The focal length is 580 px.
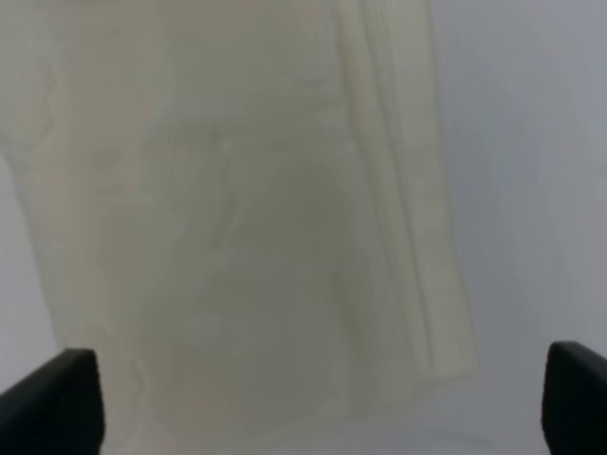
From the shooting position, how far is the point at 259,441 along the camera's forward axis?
21.6cm

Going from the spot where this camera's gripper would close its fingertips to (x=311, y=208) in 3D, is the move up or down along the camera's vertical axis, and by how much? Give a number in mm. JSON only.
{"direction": "up", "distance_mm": 37}

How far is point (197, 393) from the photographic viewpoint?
210mm

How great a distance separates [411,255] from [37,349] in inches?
5.35

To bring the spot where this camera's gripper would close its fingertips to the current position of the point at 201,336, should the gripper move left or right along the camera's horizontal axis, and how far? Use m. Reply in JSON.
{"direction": "left", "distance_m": 0.040}

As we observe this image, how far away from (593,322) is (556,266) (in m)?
0.03

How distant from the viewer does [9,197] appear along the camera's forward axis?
7.65 inches

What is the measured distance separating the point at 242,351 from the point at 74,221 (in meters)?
0.07

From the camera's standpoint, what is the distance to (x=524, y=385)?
226 mm

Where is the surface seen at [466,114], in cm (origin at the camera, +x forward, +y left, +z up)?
(20.9, -5.8, 4.1)

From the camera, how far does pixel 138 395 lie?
20.8 cm

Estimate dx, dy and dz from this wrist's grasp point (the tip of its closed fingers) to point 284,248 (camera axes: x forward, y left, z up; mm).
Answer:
(86, 10, 23)

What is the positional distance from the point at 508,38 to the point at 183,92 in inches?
4.55

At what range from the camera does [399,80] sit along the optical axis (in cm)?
20.5

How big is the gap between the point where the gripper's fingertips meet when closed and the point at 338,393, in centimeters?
10.2

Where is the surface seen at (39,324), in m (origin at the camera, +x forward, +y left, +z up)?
(0.201, 0.092, -0.033)

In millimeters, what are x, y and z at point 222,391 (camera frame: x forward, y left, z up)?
(211, 30, -59)

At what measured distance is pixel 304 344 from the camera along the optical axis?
8.37 inches

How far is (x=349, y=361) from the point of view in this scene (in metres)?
0.21

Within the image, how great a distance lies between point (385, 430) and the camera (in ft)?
0.73

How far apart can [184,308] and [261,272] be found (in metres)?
0.03

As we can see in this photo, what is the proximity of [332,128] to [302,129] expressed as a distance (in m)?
0.01
